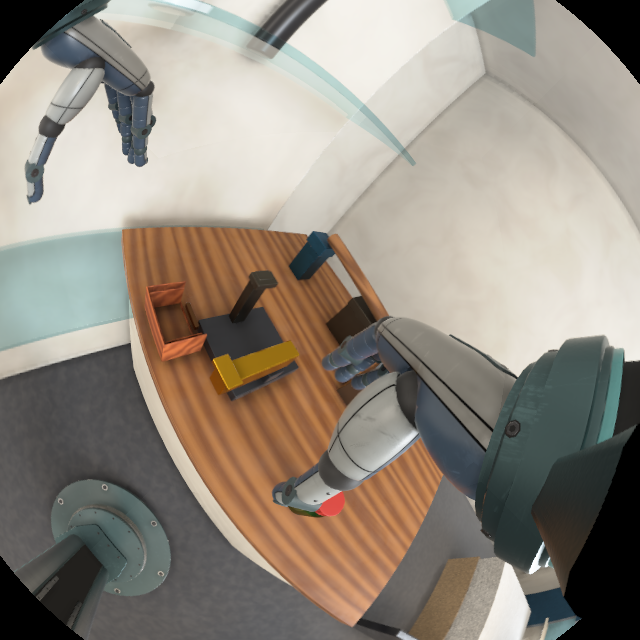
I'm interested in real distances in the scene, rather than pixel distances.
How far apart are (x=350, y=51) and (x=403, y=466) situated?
1.133 metres

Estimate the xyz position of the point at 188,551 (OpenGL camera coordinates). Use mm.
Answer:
(-563, -990, -563)

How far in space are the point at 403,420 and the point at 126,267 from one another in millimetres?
552

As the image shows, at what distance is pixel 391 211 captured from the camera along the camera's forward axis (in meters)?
1.881

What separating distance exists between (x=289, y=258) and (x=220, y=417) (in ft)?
1.778

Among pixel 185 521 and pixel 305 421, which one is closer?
pixel 305 421

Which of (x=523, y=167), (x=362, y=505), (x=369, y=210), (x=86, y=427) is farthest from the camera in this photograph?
(x=369, y=210)

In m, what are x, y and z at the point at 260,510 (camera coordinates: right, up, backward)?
(-0.097, -0.312, -0.297)

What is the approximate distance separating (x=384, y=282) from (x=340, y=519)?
1.939m

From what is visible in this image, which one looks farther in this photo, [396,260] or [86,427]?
[396,260]

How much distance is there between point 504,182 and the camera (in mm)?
1225

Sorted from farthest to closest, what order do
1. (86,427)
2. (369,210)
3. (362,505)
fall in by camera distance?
(369,210) > (86,427) > (362,505)

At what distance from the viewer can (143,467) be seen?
69.2 centimetres

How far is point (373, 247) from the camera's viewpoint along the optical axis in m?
2.066

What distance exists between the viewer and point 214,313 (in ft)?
1.541

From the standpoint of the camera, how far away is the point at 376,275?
6.910 ft

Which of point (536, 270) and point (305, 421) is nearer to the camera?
point (305, 421)

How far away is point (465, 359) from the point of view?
6.5 cm

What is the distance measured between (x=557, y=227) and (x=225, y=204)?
2.108m

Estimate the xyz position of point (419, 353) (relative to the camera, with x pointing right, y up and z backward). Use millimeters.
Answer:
(36, -12, -81)

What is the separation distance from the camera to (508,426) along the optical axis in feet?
0.119

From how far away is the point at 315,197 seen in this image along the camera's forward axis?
1.744m

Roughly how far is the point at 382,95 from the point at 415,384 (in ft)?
5.920
